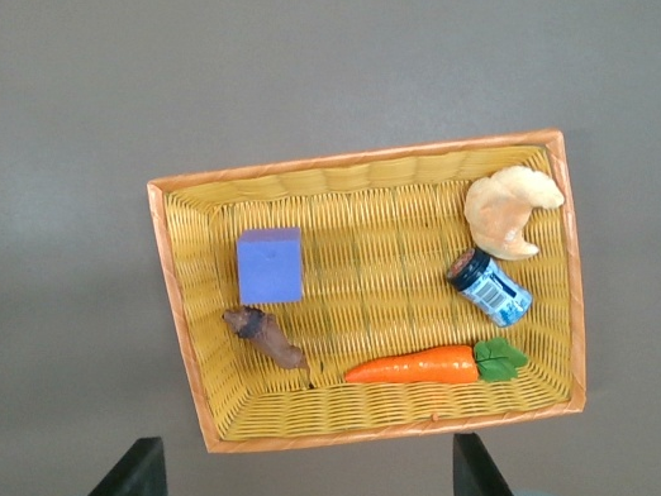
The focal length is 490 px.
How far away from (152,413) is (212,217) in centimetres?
24.3

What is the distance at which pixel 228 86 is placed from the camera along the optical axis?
516 mm

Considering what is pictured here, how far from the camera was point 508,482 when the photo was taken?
562mm

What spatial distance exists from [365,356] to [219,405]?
164mm

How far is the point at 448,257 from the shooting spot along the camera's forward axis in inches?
20.59

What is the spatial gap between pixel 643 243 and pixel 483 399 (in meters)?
0.24

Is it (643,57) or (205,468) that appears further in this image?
(205,468)

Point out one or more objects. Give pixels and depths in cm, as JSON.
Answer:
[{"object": "purple cube", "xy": [270, 266], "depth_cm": 47.3}, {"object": "small can", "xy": [493, 285], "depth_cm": 48.2}, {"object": "croissant", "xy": [512, 205], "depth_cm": 46.1}, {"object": "yellow basket", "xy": [379, 429], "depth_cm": 49.3}, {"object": "carrot", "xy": [417, 366], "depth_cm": 51.9}]

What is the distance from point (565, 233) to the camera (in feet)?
1.52

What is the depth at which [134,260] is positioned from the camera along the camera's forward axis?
543 millimetres

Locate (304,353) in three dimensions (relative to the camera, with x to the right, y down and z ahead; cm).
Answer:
(-2.9, 11.8, 54.1)

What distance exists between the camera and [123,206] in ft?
1.76

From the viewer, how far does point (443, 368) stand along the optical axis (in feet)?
1.68

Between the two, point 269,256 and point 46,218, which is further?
point 46,218

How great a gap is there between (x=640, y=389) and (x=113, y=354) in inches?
23.70

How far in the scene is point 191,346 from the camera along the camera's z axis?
0.48 metres

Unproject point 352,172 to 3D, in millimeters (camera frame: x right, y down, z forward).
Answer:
(21, -72, 472)

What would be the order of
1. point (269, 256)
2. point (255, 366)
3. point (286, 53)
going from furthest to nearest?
point (255, 366) > point (286, 53) > point (269, 256)
